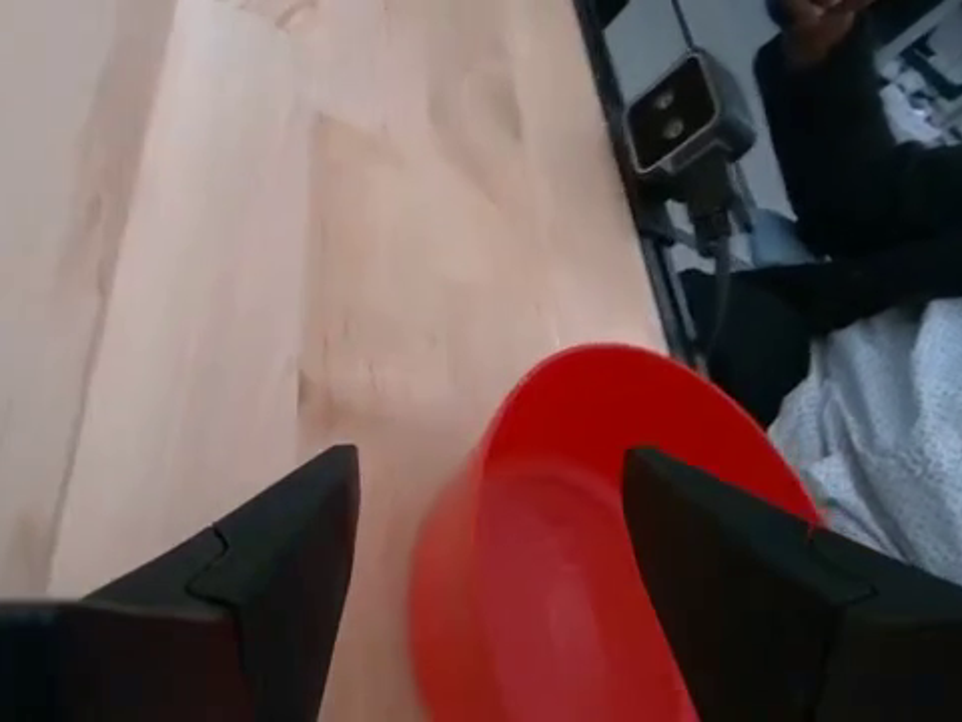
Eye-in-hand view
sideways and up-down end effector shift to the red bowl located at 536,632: right 1.6 cm; down 7.1 cm
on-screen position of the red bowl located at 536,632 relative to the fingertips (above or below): below
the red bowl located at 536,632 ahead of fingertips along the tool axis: 4.2 cm
